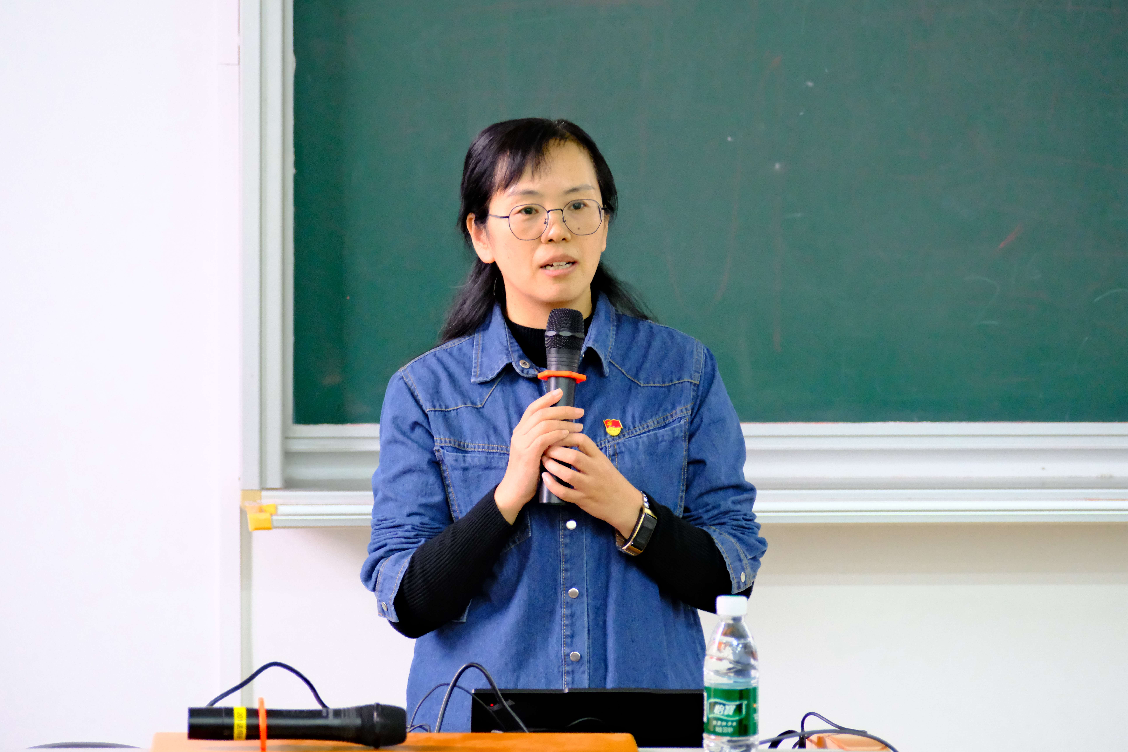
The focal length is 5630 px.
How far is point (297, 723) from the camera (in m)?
6.055
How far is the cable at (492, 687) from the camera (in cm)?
642.0
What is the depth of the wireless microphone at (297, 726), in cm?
608.0
